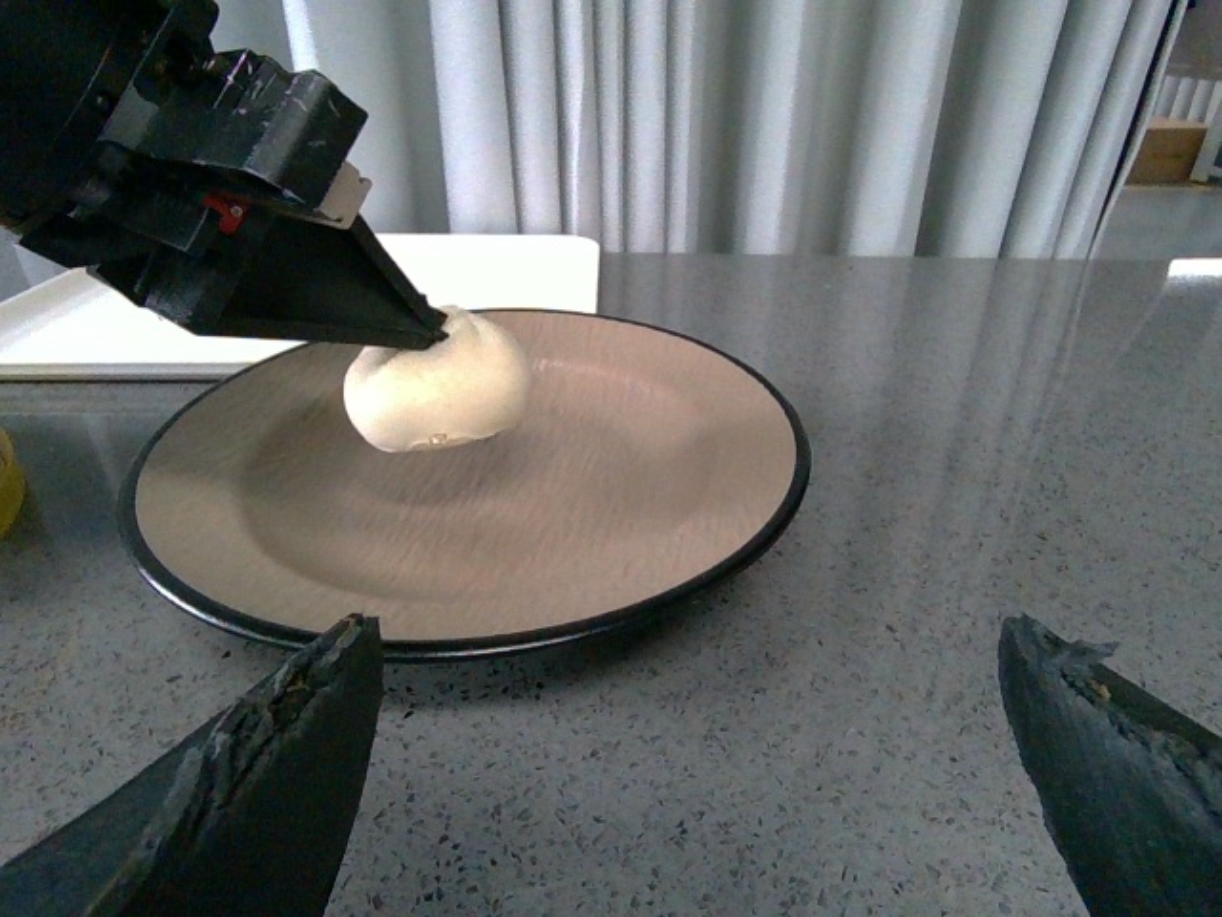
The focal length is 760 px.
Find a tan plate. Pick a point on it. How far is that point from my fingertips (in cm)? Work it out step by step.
Where the fingertips would meet: at (671, 638), depth: about 10.0 cm
Tan plate: at (652, 472), depth: about 28.9 cm
Ahead = object depth - fingertip depth = 28.9 - 10.0 = 18.9 cm
Right of the fingertips: about 0.7 cm
Down from the fingertips: about -2.1 cm
Total distance = sqrt(ahead^2 + right^2 + down^2) = sqrt(18.9^2 + 0.7^2 + (-2.1)^2) = 19.0 cm
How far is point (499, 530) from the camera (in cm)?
26.9
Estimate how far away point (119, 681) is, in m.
0.229
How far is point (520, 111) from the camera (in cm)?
59.7
